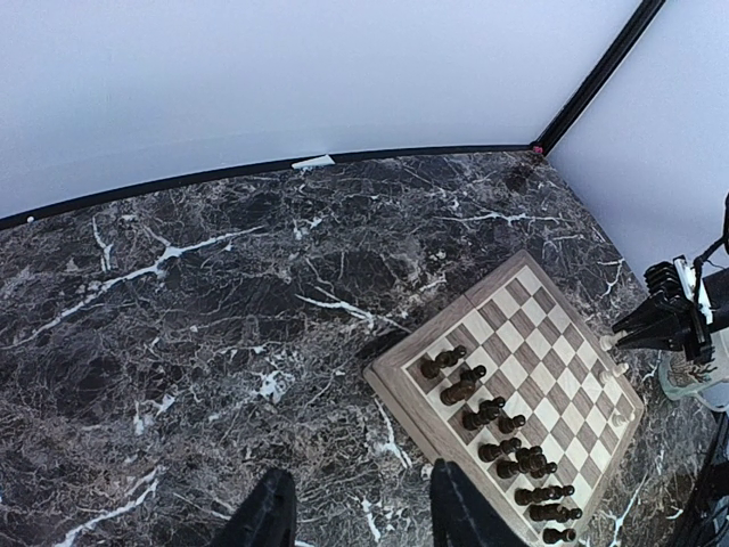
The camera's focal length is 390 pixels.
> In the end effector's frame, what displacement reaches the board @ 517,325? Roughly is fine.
18 centimeters right; 13 centimeters down; 29 centimeters forward
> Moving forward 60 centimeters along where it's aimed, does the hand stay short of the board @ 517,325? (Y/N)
N
